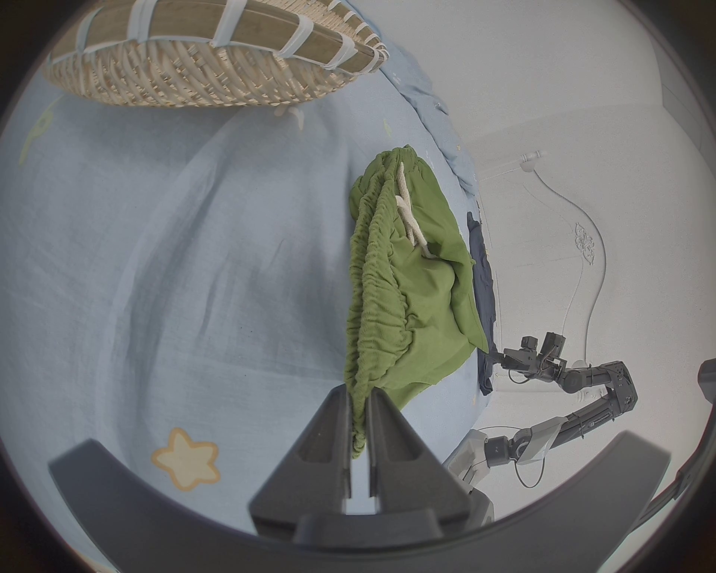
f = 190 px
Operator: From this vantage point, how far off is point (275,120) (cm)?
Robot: 11.3
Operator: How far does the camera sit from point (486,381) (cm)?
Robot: 49.8
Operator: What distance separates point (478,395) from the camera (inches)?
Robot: 19.3
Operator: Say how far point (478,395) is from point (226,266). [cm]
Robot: 69.0
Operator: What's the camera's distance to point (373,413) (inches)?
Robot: 2.6
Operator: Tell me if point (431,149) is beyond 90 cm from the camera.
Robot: no
